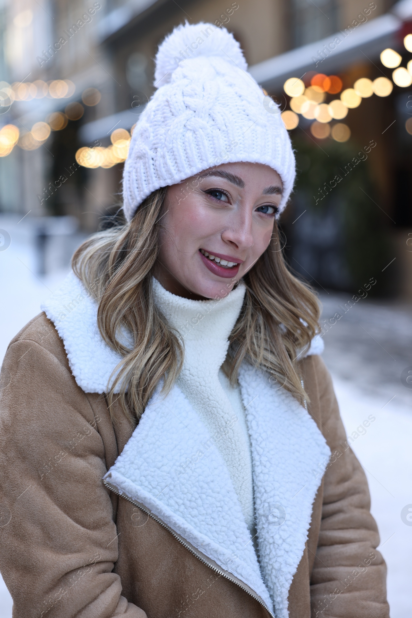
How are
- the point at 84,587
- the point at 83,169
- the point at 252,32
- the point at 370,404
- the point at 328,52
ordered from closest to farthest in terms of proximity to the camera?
the point at 84,587, the point at 370,404, the point at 328,52, the point at 252,32, the point at 83,169

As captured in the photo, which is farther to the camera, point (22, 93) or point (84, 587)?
point (22, 93)

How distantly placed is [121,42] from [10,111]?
6840mm

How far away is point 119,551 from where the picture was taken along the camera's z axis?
4.28 ft

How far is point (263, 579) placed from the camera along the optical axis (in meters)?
1.43

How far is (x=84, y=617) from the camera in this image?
1.18m

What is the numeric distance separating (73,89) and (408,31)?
1800cm

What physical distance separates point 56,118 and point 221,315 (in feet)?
69.3

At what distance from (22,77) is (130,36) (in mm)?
13411

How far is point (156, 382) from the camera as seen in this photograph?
4.54 ft

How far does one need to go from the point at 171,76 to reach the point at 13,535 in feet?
4.64

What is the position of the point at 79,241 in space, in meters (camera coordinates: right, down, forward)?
(-4.04, -2.16, 16.22)

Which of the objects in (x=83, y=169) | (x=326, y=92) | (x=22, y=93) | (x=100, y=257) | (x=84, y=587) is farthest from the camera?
(x=22, y=93)

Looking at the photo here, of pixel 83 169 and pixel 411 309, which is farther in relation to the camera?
pixel 83 169

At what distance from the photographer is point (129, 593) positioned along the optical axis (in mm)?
1336

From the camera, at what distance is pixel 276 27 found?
10461 millimetres

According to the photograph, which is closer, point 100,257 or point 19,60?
point 100,257

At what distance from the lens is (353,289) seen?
8406 mm

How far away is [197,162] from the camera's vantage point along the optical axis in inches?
56.1

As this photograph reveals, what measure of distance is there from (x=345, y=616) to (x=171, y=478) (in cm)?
74

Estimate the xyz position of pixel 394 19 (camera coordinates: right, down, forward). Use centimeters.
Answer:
(223, -343, 605)

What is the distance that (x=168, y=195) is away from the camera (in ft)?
4.94

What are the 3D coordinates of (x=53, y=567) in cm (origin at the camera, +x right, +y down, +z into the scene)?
(-34, 58, 114)
